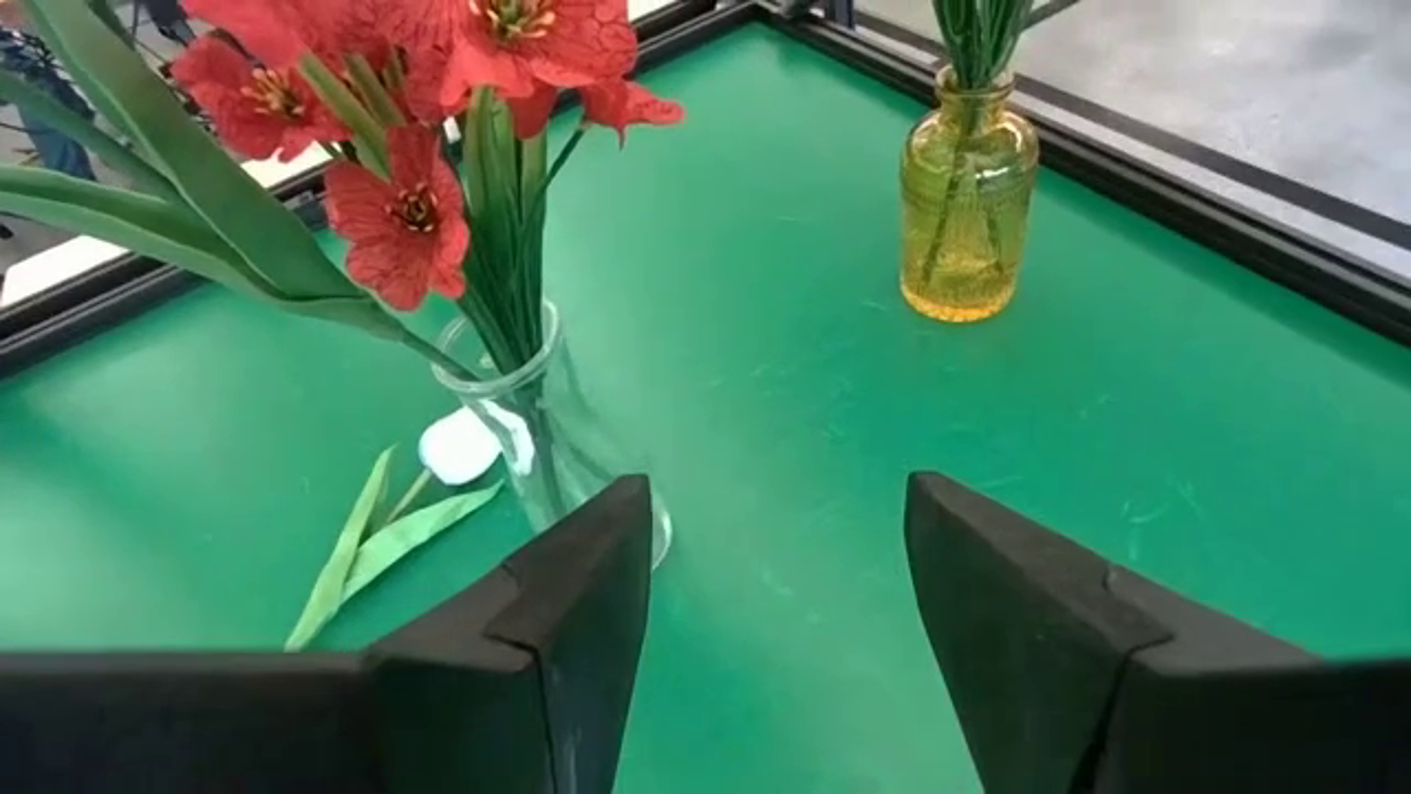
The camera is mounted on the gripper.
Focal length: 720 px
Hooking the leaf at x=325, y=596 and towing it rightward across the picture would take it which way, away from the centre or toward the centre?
Toward the centre
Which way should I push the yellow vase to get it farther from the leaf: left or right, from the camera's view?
Right
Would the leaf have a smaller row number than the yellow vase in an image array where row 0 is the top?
No
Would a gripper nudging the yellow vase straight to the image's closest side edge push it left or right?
Right
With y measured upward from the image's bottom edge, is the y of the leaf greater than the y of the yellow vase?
No
